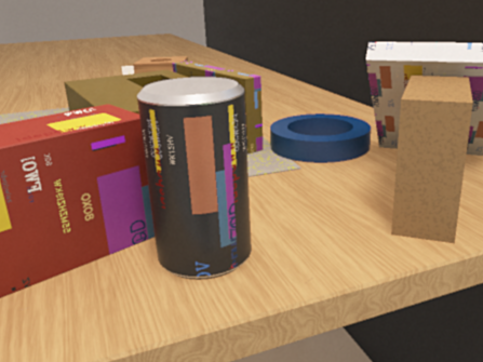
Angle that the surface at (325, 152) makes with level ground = 90 deg
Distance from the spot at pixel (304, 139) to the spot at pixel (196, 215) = 236 mm
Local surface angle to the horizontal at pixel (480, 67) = 44 deg
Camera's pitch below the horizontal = 22 deg
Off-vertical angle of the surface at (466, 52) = 43 deg
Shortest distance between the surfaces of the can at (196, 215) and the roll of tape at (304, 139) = 169 mm
